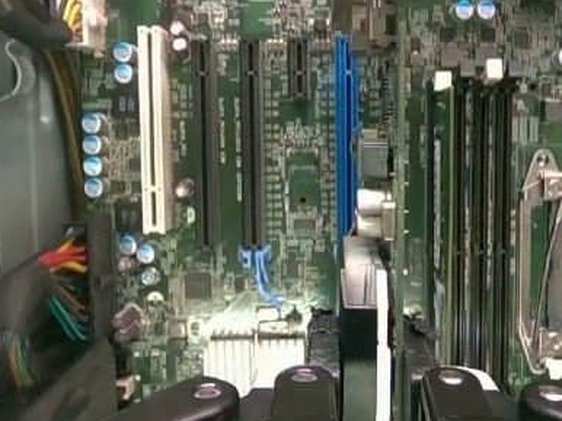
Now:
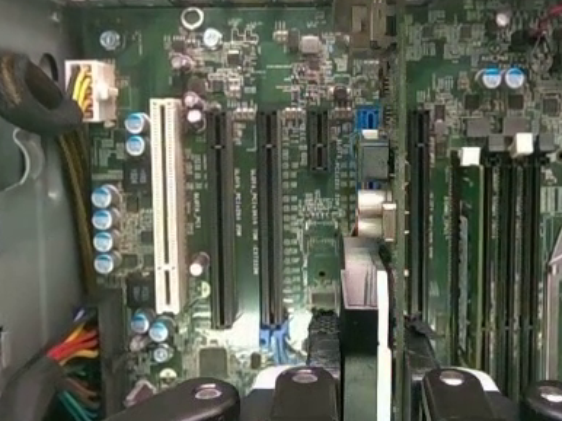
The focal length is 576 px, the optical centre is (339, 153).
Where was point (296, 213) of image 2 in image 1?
[278, 141]
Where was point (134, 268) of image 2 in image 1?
[122, 194]
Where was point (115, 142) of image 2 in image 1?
[105, 72]
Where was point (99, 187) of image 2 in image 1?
[89, 114]
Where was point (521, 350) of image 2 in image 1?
[495, 275]
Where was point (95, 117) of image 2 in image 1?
[84, 42]
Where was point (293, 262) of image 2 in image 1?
[275, 189]
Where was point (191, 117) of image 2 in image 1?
[177, 45]
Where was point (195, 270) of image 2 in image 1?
[181, 193]
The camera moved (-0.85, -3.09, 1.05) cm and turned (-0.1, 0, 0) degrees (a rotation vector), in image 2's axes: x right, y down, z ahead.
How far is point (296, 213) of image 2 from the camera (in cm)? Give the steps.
In image 1: (278, 141)
Lens distortion: small
Without the rotation = (278, 141) rotated by (0.1, 0, 0) degrees = (278, 140)
Shift in y = 140 - 213 = -73 px
Pixels from centre = 140 - 153 = -13 px
Depth = (focal length * move down - pixels from centre * move ahead) / shift = (576 * (-3.09) - (-13) * 1.05) / (-73) = (-1779.84 - (-13.65)) / (-73) = -1766.19 / (-73) = 24.2 cm
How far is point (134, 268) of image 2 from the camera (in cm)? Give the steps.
In image 1: (122, 194)
Lens distortion: small
Without the rotation = (122, 194) rotated by (0.1, 0, 0) degrees = (122, 193)
Shift in y = 193 - 268 = -75 px
Pixels from centre = 193 - 153 = 40 px
Depth = (focal length * move down - pixels from centre * move ahead) / shift = (576 * (-3.09) - 40 * 1.05) / (-75) = (-1779.84 - 42) / (-75) = -1821.84 / (-75) = 24.3 cm
